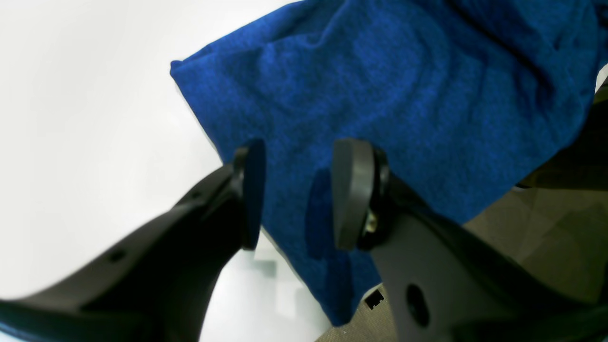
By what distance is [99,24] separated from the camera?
143mm

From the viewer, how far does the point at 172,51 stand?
0.150 m

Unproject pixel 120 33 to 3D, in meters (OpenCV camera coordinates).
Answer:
(-0.107, -0.080, 0.145)

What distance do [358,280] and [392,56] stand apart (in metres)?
0.150

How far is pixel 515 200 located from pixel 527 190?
8.3cm

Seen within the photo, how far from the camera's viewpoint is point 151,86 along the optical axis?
14.8 centimetres

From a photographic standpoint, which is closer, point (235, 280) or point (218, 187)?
point (218, 187)

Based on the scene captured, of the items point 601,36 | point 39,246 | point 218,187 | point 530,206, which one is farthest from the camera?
point 530,206

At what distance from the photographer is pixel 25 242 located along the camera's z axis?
0.137 metres

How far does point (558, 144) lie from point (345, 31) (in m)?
0.181

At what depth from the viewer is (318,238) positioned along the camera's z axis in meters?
0.163

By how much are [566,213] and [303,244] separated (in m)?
1.565

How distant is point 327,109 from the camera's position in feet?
0.528

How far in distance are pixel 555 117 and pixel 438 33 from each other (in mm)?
110

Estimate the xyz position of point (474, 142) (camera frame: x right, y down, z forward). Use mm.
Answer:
(117, -22, 181)

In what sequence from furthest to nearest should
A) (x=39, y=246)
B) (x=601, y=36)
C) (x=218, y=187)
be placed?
(x=601, y=36)
(x=39, y=246)
(x=218, y=187)

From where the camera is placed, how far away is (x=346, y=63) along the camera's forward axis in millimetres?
165

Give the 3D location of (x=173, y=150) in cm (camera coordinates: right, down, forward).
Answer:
(-7.8, -1.3, 14.9)

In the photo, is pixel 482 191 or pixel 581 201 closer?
pixel 482 191

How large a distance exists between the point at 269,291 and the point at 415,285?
112 mm

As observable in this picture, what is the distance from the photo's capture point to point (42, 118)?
13.9 cm

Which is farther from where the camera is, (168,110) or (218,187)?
(168,110)

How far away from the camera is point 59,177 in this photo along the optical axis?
0.140 m
